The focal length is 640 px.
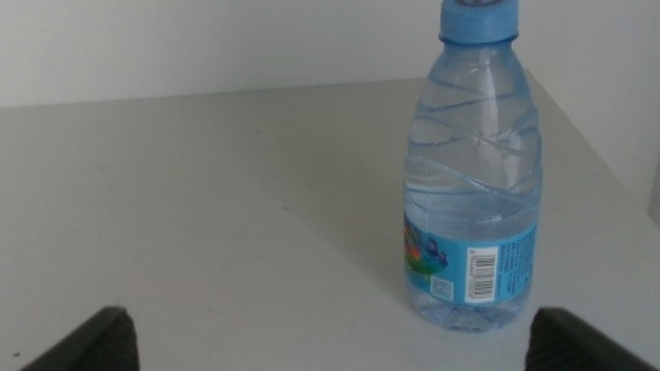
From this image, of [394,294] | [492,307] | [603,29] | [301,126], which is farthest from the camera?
[603,29]

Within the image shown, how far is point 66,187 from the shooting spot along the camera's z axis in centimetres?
49.3

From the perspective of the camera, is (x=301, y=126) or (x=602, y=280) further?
(x=301, y=126)

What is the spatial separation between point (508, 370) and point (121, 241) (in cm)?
25.5

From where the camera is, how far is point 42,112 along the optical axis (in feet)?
2.025

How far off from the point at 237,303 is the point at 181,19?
0.322m

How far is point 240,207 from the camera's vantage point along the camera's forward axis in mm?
458

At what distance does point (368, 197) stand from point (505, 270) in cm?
15.9

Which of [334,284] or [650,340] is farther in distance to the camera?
[334,284]

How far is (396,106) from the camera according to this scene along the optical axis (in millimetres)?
593

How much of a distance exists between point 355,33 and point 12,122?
33.6 centimetres

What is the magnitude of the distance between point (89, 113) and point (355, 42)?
0.866ft

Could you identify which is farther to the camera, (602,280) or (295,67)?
(295,67)

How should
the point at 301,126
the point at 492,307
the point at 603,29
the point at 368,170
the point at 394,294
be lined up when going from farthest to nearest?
the point at 603,29
the point at 301,126
the point at 368,170
the point at 394,294
the point at 492,307

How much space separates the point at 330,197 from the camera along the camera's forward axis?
1.526 feet

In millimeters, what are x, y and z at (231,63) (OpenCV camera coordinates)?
(-95, -118, 617)

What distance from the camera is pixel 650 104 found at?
66.2 centimetres

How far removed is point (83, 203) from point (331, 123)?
0.717 ft

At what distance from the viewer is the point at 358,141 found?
53.8 cm

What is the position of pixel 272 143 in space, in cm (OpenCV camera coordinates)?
(-4.8, -3.5, 54.1)

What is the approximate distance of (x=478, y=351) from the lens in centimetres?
33.8

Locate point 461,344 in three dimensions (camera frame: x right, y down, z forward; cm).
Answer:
(6.8, 8.3, 34.2)

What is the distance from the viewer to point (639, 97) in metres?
0.656
